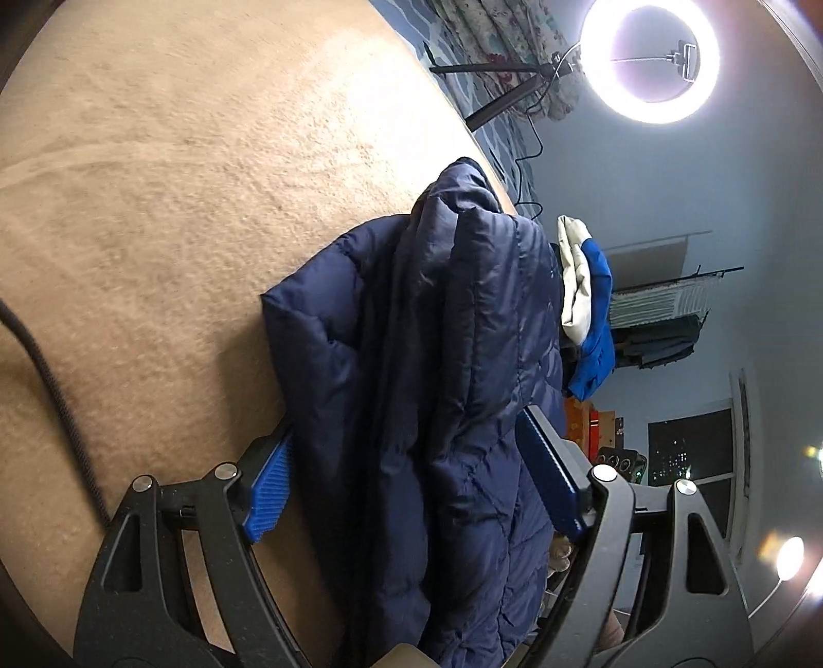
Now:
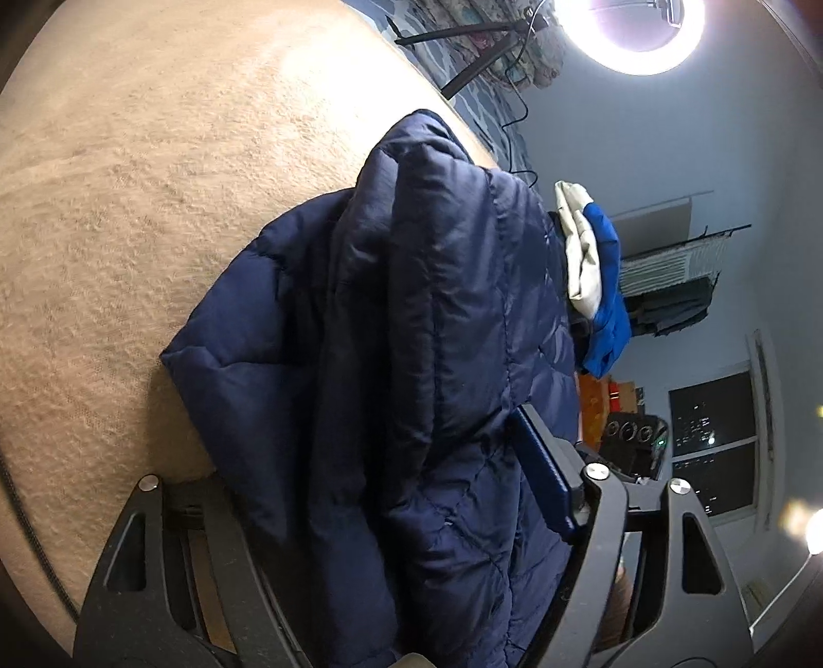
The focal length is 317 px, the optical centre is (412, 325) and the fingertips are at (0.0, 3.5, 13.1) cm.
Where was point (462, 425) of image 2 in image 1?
[484, 404]
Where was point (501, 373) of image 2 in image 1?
[513, 374]
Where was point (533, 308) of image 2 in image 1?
[538, 328]
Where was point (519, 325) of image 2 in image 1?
[528, 340]
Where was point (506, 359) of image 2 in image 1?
[517, 365]
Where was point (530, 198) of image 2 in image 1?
[543, 241]
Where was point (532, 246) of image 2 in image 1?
[541, 280]
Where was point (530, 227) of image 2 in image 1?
[541, 266]
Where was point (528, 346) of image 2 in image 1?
[532, 357]
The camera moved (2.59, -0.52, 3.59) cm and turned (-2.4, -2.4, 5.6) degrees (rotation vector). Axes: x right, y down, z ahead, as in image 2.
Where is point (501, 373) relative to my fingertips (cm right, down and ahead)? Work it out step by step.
Same point in image 1: (513, 374)
Lens distortion: too large to triangulate
Depth: about 11.1 cm
Right of the camera = (x - centre x) * depth / focal length = (501 - 412) * 11.1 / 317 = 3.1 cm
Down from the camera = (y - centre y) * depth / focal length = (373 - 325) * 11.1 / 317 = 1.7 cm
Offset = (right, down, depth) - fingertips = (3.1, 1.7, 11.1) - (0.0, 3.5, 13.1) = (3.1, -1.8, -2.0) cm
Between the fingers? no
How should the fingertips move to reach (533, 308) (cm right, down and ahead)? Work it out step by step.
Same point in image 1: (538, 328)
Lens distortion: too large to triangulate
Depth: about 14.4 cm
Right of the camera: about 5.8 cm
Down from the camera: about -0.8 cm
Offset = (right, down, depth) - fingertips = (5.8, -0.8, 14.4) - (0.0, 3.5, 13.1) = (5.8, -4.3, 1.3) cm
Between the fingers? no
